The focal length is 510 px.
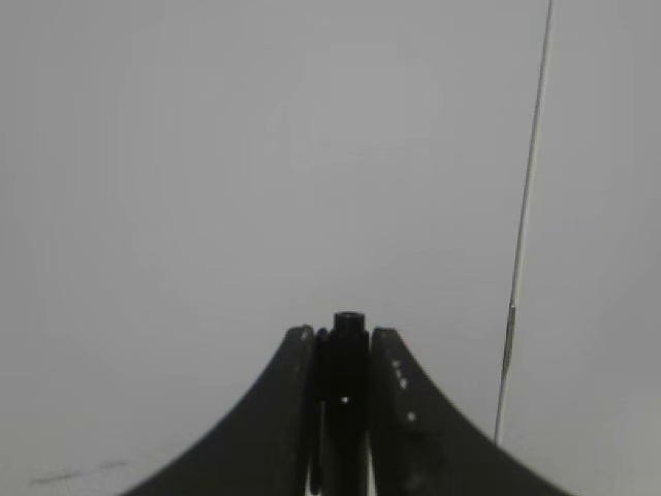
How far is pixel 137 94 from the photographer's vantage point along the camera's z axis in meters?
0.22

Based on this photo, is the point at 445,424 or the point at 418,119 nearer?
the point at 445,424

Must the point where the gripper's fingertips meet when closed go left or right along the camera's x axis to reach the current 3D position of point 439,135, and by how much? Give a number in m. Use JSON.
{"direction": "right", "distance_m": 0.058}

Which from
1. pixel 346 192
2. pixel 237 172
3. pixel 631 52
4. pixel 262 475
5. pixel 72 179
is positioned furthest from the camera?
pixel 631 52

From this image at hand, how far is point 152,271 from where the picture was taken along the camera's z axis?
0.24m

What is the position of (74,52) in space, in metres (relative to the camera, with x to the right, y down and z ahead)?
(-0.106, -0.074, 0.213)

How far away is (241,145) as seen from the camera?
24.3 cm

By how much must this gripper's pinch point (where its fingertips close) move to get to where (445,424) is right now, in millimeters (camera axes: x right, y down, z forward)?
(15, -2, -42)

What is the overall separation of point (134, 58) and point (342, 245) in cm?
13.4

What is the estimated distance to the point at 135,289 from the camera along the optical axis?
23.9 cm

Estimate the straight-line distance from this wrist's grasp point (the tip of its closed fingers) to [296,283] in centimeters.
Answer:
15.1

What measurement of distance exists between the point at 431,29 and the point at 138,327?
211 mm

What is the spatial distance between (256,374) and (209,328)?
39mm

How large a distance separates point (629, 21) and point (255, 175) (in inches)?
9.95

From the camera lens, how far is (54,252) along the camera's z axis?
0.731 ft

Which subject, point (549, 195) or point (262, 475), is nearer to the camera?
point (262, 475)

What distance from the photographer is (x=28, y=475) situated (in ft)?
0.78

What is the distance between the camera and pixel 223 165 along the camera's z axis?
242mm

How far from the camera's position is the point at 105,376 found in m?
0.24

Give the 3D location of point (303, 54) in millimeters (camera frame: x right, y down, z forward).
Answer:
(-13, -86, 248)

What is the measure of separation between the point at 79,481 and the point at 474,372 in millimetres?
235

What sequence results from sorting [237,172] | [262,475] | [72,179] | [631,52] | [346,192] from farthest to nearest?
[631,52] > [346,192] > [237,172] > [72,179] > [262,475]

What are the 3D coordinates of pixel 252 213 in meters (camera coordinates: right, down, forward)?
(-0.039, -0.009, 0.252)

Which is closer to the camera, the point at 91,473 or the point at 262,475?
the point at 262,475

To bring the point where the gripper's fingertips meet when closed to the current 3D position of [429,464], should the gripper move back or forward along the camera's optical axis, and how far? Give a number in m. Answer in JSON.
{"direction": "back", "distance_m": 0.053}

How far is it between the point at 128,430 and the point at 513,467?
0.23 meters

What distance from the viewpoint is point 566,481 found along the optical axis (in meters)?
0.40
